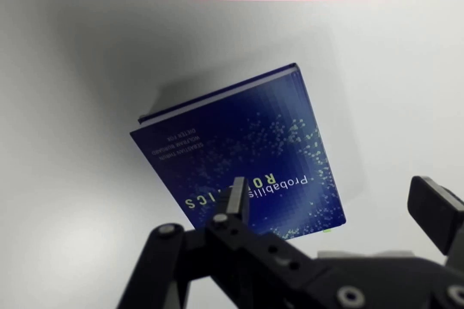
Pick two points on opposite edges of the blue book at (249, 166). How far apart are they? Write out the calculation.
True span ≈ 20.6 cm
Opposite edges: (170, 193), (322, 142)
Span in pixels = √((322 − 170)² + (193 − 142)²) = 160 px
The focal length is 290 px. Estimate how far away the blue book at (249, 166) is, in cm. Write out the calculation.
Distance from the camera = focal length × true span / span in pixels = 290 × 20.6 / 160 = 37.3 cm
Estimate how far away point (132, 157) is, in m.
0.40
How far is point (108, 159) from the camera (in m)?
0.40
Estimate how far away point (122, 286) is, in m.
0.54
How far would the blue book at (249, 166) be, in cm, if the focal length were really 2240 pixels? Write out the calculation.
Distance from the camera = focal length × true span / span in pixels = 2240 × 20.6 / 160 = 288.4 cm
